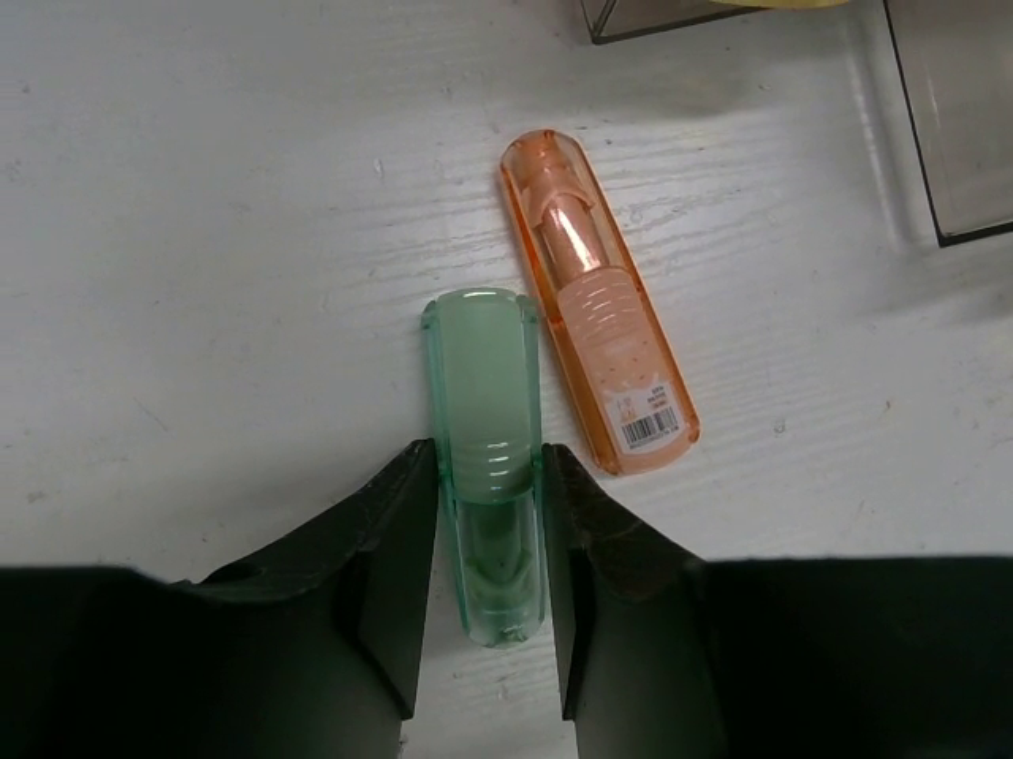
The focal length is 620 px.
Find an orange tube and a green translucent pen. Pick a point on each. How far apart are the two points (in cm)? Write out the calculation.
Orange tube: pixel (624, 380), depth ≈ 14.7 cm
Green translucent pen: pixel (480, 331), depth ≈ 14.0 cm
Offset in the image plane ≈ 3.5 cm
Depth offset = 14.7 - 14.0 = 0.7 cm
Total distance = √(offset in the image plane² + depth offset²) = √(3.5² + 0.7²) = 3.6 cm
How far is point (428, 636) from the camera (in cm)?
15.4
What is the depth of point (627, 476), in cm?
16.0
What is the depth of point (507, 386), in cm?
14.1
